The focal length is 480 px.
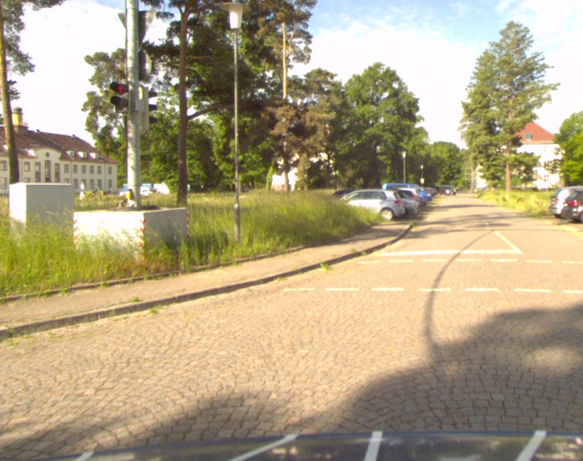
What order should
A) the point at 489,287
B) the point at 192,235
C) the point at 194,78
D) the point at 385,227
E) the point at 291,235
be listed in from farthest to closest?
1. the point at 194,78
2. the point at 385,227
3. the point at 291,235
4. the point at 192,235
5. the point at 489,287

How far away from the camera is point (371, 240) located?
14418 millimetres

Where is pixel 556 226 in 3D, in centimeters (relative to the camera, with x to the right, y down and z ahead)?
(1097, -13, 1831)

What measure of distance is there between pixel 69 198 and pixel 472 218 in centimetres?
1698

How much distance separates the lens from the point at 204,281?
9.12m

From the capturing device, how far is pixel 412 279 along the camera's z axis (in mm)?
8462

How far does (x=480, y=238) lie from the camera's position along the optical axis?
13.9 metres

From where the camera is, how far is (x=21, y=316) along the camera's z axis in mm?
7323

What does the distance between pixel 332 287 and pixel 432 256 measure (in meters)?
3.69

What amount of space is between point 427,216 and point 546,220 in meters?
6.40

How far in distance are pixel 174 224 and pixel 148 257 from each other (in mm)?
1031

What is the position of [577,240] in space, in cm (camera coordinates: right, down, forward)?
(854, 35, 1311)

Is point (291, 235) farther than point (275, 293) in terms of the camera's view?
Yes

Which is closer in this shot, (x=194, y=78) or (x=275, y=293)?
(x=275, y=293)

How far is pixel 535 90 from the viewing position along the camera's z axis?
71352 millimetres

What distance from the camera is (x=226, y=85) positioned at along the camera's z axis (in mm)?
24618

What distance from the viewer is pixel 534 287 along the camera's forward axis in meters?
7.25

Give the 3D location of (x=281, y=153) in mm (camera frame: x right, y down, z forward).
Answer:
(-262, -3901, 24541)

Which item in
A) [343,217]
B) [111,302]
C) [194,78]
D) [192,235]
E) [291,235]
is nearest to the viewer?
[111,302]

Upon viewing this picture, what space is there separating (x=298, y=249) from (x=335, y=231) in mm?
2277

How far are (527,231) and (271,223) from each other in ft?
31.0

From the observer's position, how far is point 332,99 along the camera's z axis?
6946cm

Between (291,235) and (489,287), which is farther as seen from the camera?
(291,235)
